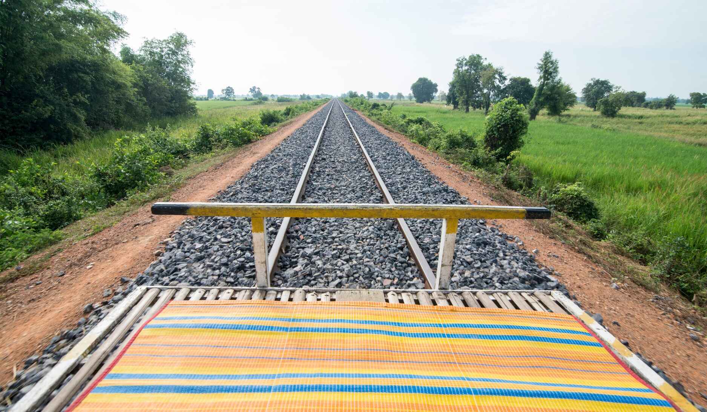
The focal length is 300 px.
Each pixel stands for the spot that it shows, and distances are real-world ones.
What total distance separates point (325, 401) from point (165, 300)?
65.5 inches

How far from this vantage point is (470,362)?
5.92 ft

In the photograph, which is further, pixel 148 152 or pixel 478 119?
pixel 478 119

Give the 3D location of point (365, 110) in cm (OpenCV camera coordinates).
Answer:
(142, -1117, 3500)

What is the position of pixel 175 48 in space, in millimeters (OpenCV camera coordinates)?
(-16388, -14596, 27531)

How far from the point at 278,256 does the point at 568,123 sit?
36.7 metres

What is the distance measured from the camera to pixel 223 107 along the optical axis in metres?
48.6

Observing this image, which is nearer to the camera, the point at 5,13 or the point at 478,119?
the point at 5,13

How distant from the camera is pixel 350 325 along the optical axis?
2084 mm

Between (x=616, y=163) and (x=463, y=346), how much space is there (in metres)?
11.7

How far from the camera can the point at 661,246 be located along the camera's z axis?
427 cm

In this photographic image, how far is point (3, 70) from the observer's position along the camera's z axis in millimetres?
10516

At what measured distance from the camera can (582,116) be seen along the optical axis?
3791 cm

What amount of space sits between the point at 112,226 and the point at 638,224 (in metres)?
9.16

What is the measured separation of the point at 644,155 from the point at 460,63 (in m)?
44.5

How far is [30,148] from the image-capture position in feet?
35.1

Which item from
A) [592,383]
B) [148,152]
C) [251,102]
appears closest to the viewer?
[592,383]

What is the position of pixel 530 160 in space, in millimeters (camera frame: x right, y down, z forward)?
(6139, -1574, 10336)

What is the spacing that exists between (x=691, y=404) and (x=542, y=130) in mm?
22390

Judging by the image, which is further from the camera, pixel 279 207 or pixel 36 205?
pixel 36 205

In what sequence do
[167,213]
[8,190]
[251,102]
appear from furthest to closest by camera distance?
[251,102] → [8,190] → [167,213]

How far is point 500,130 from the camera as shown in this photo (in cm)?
999

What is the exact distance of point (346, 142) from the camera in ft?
39.5
